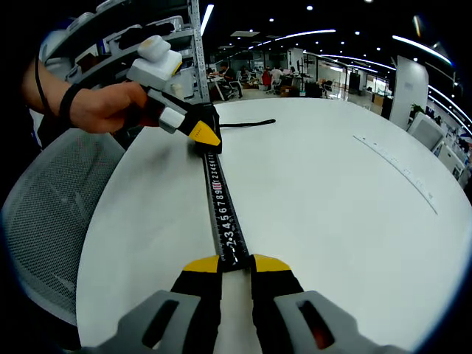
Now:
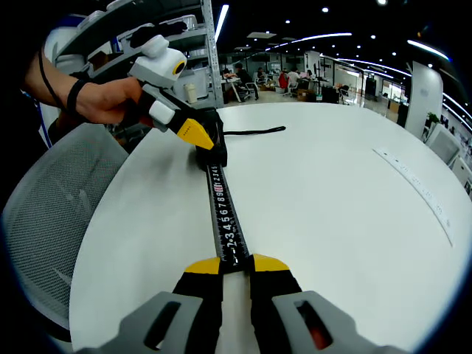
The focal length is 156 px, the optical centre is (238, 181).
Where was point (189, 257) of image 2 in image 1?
[200, 226]
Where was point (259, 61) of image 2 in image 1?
[243, 59]
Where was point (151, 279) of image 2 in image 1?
[166, 250]
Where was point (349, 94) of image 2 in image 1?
[332, 89]
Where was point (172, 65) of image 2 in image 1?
[171, 67]
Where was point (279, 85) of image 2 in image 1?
[262, 83]
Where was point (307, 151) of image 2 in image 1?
[291, 139]
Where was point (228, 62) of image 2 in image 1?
[211, 61]
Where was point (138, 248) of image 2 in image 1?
[149, 226]
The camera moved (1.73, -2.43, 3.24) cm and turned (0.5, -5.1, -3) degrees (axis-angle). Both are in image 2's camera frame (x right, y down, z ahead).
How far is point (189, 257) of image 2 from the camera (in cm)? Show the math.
In image 1: (200, 226)
Lens distortion: too large to triangulate
Depth by eye ≈ 13.1 cm
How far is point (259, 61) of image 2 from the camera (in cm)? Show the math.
In image 1: (243, 59)
Lens distortion: too large to triangulate
Depth by eye ≈ 483.4 cm
